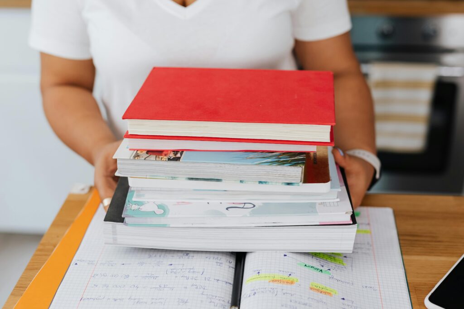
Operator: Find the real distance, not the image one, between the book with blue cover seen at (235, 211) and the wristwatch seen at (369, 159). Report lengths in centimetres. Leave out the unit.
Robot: 22.9
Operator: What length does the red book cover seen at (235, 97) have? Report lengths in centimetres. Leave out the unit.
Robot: 20.8
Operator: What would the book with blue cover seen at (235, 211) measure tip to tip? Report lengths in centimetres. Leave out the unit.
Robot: 23.9
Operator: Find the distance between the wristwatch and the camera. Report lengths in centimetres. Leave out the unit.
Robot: 87.6
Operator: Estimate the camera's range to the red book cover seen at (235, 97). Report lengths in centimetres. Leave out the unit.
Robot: 73.9
